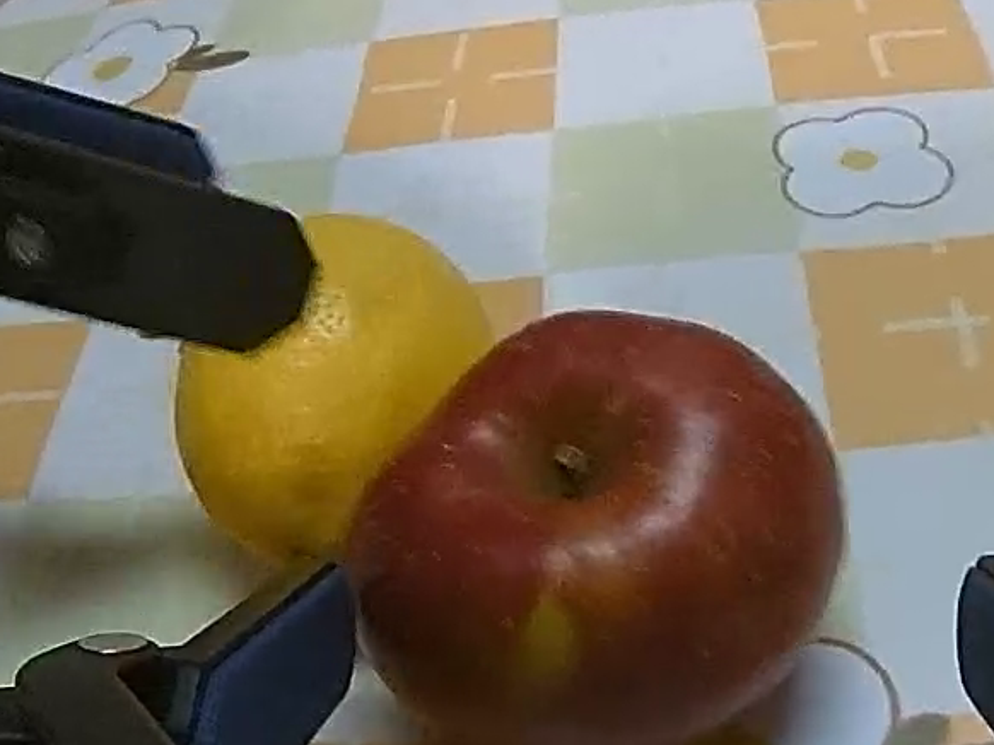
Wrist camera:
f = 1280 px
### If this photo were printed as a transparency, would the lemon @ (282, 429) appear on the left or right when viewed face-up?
Left

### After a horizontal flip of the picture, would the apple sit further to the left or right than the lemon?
Left

